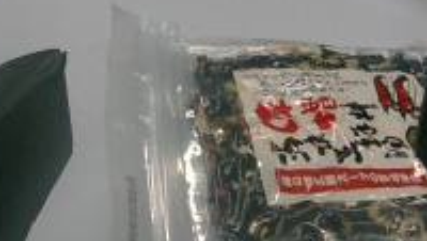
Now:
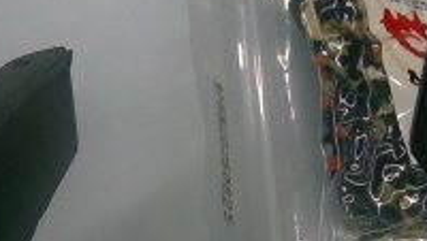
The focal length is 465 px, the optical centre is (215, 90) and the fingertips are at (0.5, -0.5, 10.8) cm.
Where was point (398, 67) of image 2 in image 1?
[263, 142]
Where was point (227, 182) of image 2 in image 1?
[133, 236]
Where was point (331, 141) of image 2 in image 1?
[213, 201]
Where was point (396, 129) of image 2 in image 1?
[259, 184]
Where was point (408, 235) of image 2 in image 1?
out of view
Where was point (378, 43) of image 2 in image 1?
[248, 128]
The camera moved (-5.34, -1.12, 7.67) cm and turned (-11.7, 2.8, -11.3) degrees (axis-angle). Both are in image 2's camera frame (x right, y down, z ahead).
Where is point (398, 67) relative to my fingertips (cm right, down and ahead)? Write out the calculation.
Match in image 1: (263, 142)
Lens distortion: small
Corrected for the turn = (263, 142) rotated by (11.7, -2.8, 11.3) degrees = (238, 53)
Disparity in x = 238 - 398 = -160 px
Pixels from centre = 238 - 215 = 23 px
Depth = (focal length · move right - pixels from centre · move ahead) / disparity = (465 · (-5.34) - 23 · 7.67) / (-160) = (-2483.1 - 176.41) / (-160) = -2659.51 / (-160) = 16.6 cm
Right of the camera = (x - centre x) · depth / focal length = (398 - 215) · 16.6 / 465 = 6.5 cm
Down from the camera = (y - centre y) · depth / focal length = (67 - 90) · 16.6 / 465 = -0.8 cm
From the fingertips = (right, down, depth) - fingertips = (6.5, -0.8, 16.6) - (0.5, -0.5, 10.8) = (6.0, -0.3, 5.8) cm
If I closed now, would that point be between the fingertips? no
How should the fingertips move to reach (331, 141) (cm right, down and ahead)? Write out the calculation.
Match in image 1: (213, 201)
Lens distortion: small
Corrected for the turn = (213, 201) rotated by (11.7, -2.8, 11.3) degrees = (179, 100)
Disparity in x = 179 - 331 = -152 px
Pixels from centre = 179 - 215 = -36 px
Depth = (focal length · move right - pixels from centre · move ahead) / disparity = (465 · (-5.34) - (-36) · 7.67) / (-152) = (-2483.1 - (-276.12)) / (-152) = -2206.98 / (-152) = 14.5 cm
Right of the camera = (x - centre x) · depth / focal length = (331 - 215) · 14.5 / 465 = 3.6 cm
Down from the camera = (y - centre y) · depth / focal length = (141 - 90) · 14.5 / 465 = 1.6 cm
From the fingertips = (right, down, depth) - fingertips = (3.6, 1.6, 14.5) - (0.5, -0.5, 10.8) = (3.1, 2.1, 3.7) cm
If I closed now, would that point be between the fingertips? no
